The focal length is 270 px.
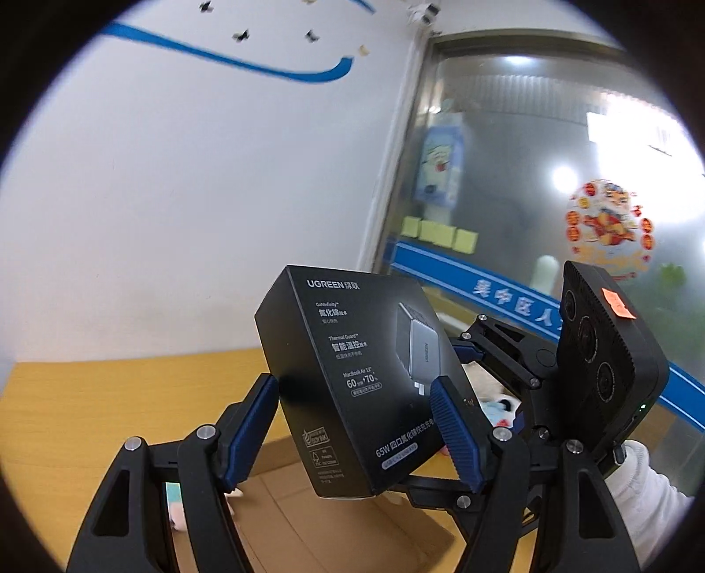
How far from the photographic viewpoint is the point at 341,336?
4.12 inches

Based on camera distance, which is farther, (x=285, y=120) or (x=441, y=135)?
(x=441, y=135)

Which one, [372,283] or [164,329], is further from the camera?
[164,329]

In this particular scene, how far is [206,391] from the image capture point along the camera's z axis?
1.985ft

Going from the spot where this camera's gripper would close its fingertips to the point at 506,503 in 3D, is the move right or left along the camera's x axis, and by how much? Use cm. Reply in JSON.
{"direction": "right", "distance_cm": 3.7}

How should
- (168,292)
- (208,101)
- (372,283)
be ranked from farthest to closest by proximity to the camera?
(168,292) → (208,101) → (372,283)

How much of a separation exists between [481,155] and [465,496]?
99.5 cm

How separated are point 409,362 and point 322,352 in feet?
0.148

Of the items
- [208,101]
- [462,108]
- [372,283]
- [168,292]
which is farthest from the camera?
[462,108]

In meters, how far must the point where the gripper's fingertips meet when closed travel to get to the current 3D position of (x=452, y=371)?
0.055

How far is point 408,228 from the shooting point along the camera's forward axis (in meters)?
1.029

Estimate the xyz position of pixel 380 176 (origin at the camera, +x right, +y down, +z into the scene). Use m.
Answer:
(0.099, -0.488, 0.943)

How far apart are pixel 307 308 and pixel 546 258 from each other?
2.676 feet

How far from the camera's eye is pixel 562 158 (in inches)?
21.81

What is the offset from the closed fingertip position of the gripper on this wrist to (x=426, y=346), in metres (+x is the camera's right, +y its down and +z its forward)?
(0.037, -0.014, 0.004)

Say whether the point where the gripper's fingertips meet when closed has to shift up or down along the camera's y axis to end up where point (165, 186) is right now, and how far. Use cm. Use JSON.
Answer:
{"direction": "up", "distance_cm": 33.5}

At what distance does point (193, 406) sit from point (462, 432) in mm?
661

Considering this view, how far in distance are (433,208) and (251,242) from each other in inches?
25.92

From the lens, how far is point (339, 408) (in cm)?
8.9

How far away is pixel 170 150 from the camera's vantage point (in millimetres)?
484

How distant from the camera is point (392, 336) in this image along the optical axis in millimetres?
123

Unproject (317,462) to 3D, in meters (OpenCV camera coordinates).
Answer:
(-0.015, 0.065, 0.097)

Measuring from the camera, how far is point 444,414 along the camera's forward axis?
0.090 meters

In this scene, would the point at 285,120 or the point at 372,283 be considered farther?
the point at 285,120

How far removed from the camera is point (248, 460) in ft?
0.236

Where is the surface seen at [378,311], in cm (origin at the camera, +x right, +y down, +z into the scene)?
(1.2, 0.3, 12.5)

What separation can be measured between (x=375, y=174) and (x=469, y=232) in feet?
1.333
